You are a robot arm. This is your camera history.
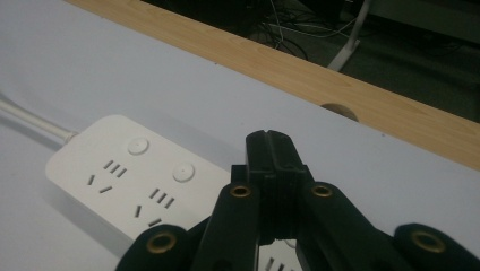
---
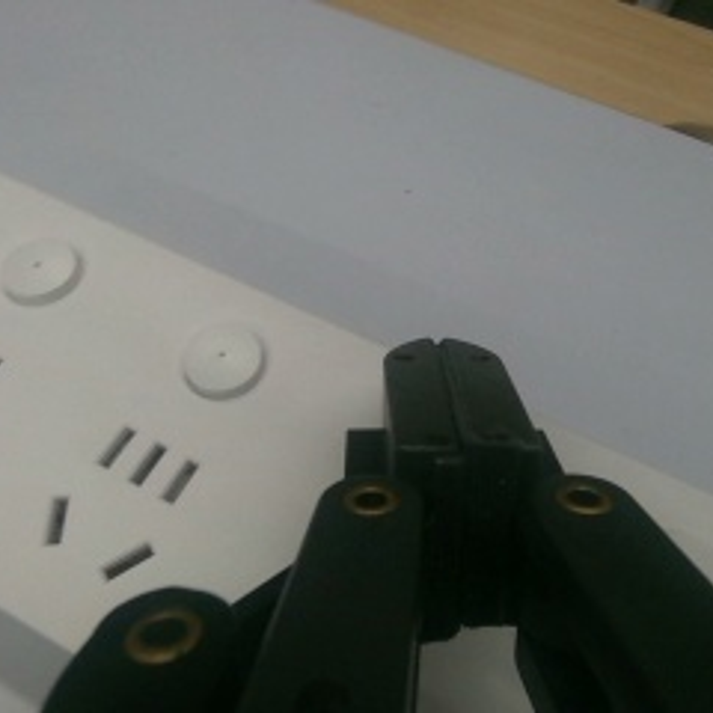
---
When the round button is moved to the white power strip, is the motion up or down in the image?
down

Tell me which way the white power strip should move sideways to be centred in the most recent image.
right

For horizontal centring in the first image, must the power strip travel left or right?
right

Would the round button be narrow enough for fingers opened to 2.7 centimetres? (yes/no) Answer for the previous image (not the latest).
yes

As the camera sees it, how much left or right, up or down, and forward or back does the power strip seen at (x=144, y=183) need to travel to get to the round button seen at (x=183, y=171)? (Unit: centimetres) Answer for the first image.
right 2.5 centimetres, then up 0.7 centimetres, then forward 0.6 centimetres

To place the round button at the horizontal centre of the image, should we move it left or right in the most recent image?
right

